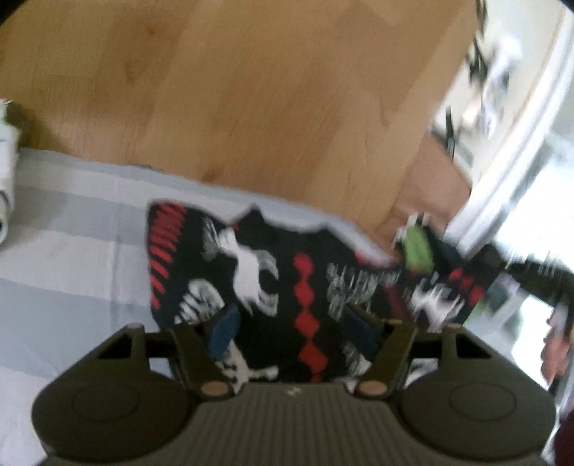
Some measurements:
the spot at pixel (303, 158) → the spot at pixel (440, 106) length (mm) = 310
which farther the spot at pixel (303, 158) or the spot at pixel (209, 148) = spot at pixel (303, 158)
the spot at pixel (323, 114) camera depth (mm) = 356
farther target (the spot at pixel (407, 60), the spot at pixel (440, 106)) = spot at pixel (440, 106)
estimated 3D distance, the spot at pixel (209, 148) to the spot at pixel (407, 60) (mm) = 344
